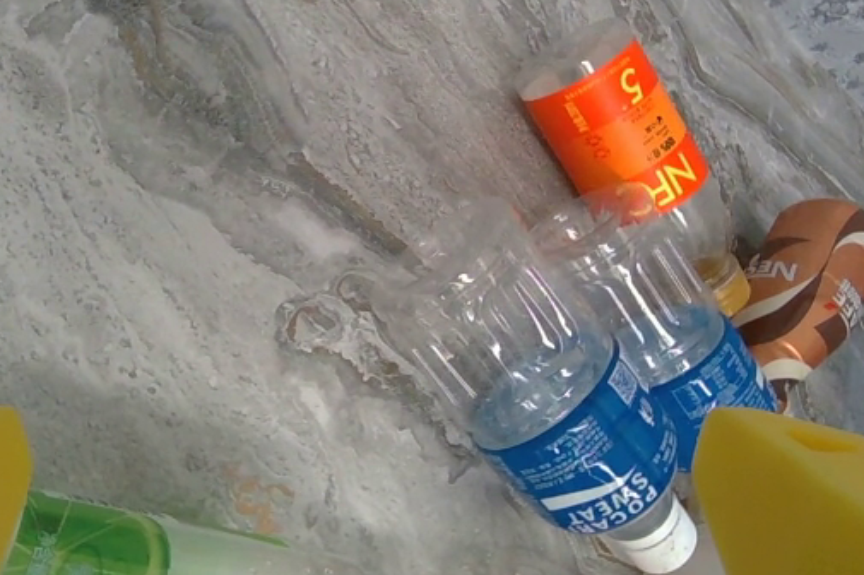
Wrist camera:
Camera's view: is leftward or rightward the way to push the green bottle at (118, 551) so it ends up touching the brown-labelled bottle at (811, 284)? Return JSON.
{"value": "rightward"}
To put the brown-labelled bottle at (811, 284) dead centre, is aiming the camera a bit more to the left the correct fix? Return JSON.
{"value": "no"}
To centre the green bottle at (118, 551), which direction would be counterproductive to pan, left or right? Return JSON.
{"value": "right"}
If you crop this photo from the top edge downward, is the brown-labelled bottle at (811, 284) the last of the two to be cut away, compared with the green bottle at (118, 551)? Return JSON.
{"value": "no"}
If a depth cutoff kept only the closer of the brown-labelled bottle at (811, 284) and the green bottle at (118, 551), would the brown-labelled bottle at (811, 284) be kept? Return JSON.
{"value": "no"}
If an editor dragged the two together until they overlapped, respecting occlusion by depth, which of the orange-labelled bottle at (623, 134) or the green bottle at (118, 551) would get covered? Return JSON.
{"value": "the orange-labelled bottle"}
